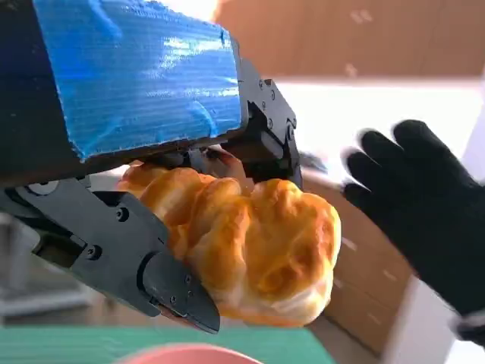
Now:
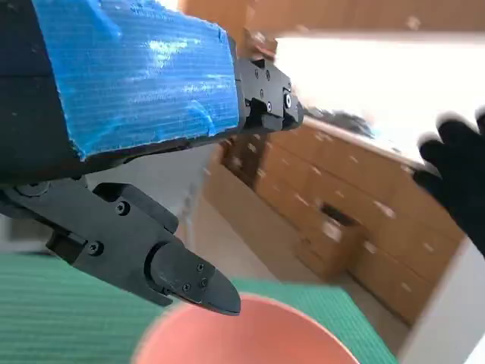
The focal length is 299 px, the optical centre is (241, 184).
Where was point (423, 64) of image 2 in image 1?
[365, 105]
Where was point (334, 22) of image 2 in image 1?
[283, 69]
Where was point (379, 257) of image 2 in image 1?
[345, 290]
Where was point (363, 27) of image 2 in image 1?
[309, 74]
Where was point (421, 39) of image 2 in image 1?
[360, 83]
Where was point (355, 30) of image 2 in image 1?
[302, 76]
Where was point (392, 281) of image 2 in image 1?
[360, 314]
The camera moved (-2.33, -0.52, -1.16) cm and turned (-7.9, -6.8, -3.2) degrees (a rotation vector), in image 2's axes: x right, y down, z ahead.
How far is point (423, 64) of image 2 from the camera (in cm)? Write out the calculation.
Same point in image 1: (365, 105)
Lens distortion: small
With the camera's turn undone = (365, 105) rotated by (7.9, 6.8, 3.2) degrees = (422, 61)
Disparity in y = 61 - 64 = -3 px, too small to triangulate
Depth ≈ 185.1 cm
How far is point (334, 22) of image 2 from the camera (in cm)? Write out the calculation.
Same point in image 1: (283, 69)
Lens distortion: small
With the camera's turn undone = (283, 69) rotated by (7.9, 6.8, 3.2) degrees = (332, 19)
Disparity in y = 19 - 22 = -3 px, too small to triangulate
Depth ≈ 217.2 cm
